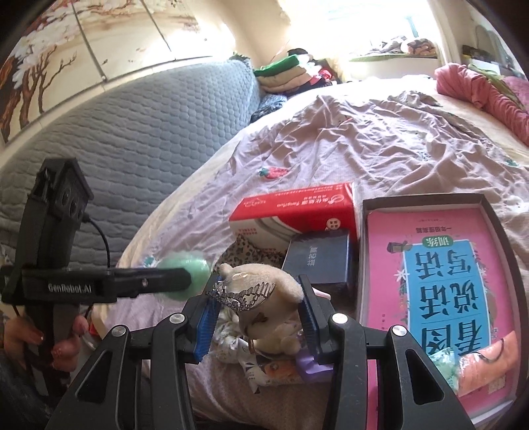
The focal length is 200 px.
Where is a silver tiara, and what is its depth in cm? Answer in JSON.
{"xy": [245, 300], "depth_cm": 9.5}
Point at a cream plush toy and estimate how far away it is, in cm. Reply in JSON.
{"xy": [265, 297], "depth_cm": 9.6}
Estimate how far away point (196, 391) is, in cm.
18.9
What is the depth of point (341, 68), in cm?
175.8
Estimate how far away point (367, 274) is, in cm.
22.0
